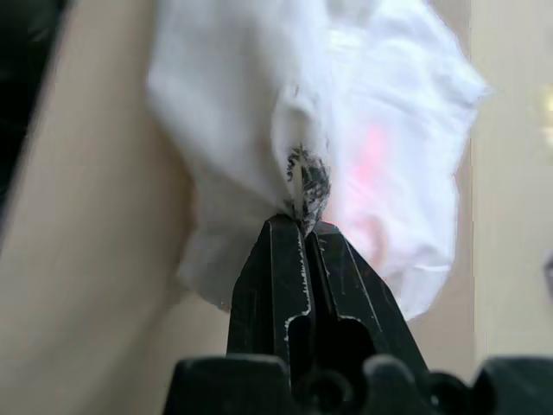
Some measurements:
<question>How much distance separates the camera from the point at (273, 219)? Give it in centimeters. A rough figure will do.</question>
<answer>approximately 8 cm</answer>
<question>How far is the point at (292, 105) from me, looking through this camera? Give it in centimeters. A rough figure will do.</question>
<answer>approximately 8 cm</answer>
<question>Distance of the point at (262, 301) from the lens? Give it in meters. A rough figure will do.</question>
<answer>approximately 0.06 m</answer>
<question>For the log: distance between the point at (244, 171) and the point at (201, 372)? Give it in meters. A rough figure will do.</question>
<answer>approximately 0.05 m</answer>
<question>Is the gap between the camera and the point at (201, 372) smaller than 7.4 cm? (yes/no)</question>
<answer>yes</answer>
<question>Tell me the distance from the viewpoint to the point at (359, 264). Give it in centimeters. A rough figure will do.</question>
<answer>approximately 7 cm</answer>
